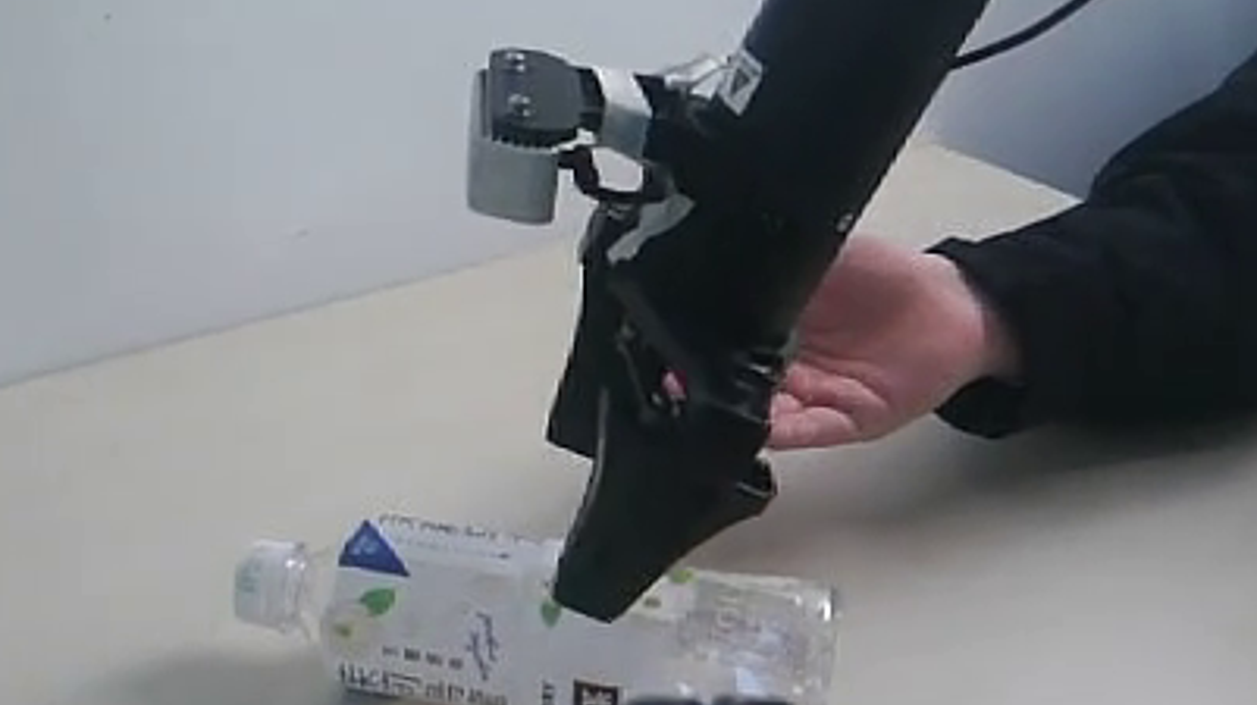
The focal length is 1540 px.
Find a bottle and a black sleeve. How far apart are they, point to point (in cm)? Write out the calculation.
Bottle: at (437, 612), depth ~ 50.3 cm
Black sleeve: at (1236, 252), depth ~ 72.6 cm
Gap in the image plane ~ 36.4 cm
Depth gap = 72.6 - 50.3 = 22.3 cm
Straight-line distance = sqrt(gap in the image plane**2 + depth gap**2) = sqrt(36.4**2 + 22.3**2) = 42.7 cm
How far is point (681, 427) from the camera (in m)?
0.413
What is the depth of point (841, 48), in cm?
38.0
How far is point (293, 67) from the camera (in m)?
0.745
